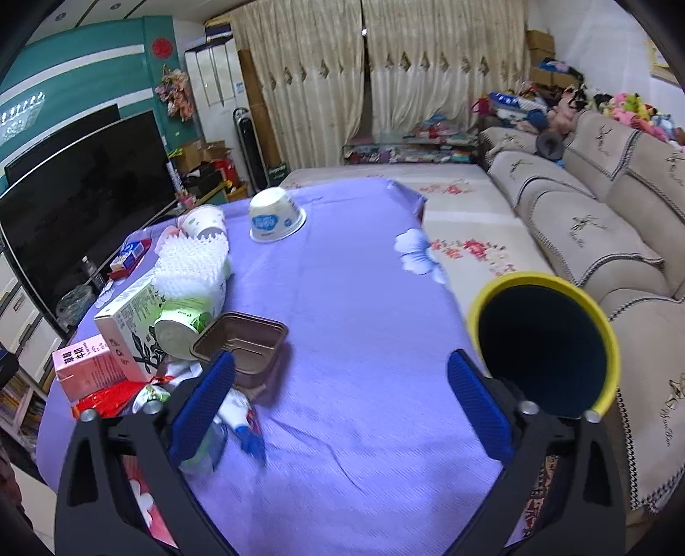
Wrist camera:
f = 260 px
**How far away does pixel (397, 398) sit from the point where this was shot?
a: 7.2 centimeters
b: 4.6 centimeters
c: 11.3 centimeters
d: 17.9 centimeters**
d

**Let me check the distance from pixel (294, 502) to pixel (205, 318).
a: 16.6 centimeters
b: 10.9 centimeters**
a

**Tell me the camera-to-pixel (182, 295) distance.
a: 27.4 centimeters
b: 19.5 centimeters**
b

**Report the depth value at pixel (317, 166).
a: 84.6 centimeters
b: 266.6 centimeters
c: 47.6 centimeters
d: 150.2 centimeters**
b

